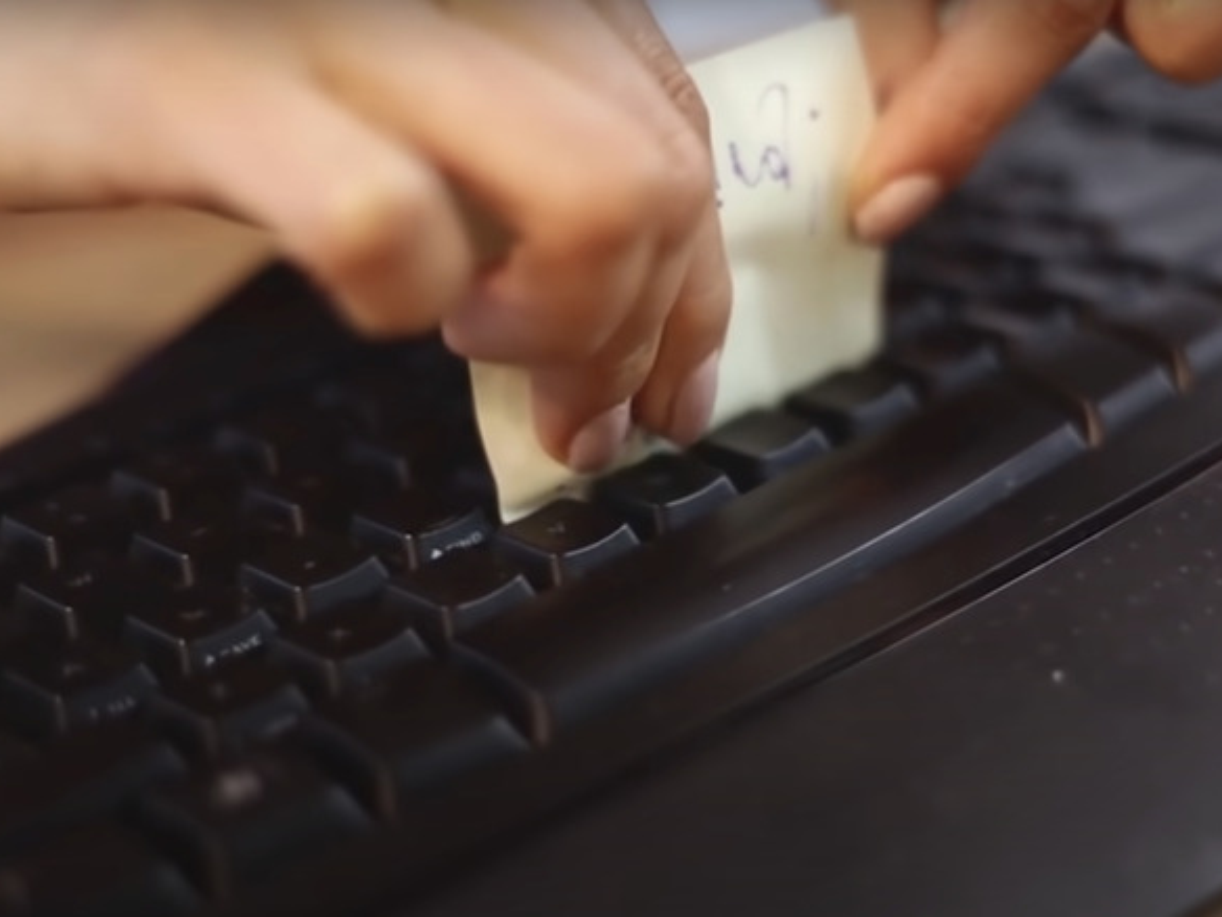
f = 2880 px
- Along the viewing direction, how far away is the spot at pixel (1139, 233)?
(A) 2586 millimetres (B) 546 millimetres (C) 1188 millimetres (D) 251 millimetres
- B
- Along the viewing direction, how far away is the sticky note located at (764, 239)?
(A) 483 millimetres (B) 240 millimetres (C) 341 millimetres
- A
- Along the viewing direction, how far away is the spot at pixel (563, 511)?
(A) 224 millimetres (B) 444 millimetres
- B
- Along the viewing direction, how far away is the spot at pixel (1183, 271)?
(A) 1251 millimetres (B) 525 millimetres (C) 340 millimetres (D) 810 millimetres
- B
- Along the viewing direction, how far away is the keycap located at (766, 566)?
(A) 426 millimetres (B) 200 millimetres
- A
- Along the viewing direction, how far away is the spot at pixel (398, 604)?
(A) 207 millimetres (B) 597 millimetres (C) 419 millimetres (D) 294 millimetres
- C
